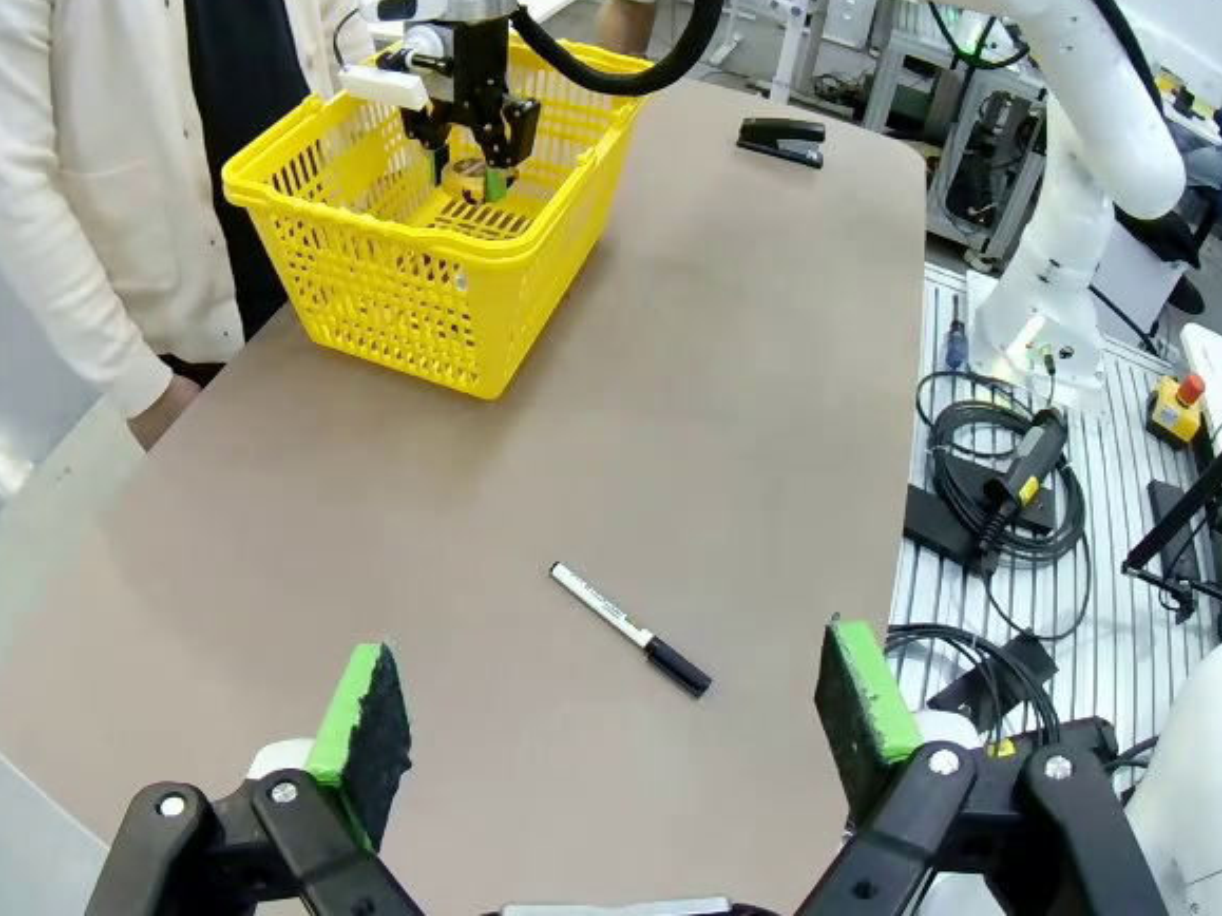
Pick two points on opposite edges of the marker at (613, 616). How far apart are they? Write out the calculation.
Real size: about 13.6 cm
Edges: (552, 569), (705, 689)
Apparent size = sqrt((705 - 552)^2 + (689 - 569)^2) = 194 px
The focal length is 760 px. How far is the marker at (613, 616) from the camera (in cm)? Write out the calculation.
Distance from the camera = focal length * real size / apparent size = 760 * 13.6 / 194 = 53.3 cm
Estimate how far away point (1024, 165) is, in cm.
214.9
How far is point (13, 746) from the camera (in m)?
0.395
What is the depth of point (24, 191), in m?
0.460
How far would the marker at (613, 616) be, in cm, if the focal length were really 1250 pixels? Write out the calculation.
Distance from the camera = focal length * real size / apparent size = 1250 * 13.6 / 194 = 87.6 cm
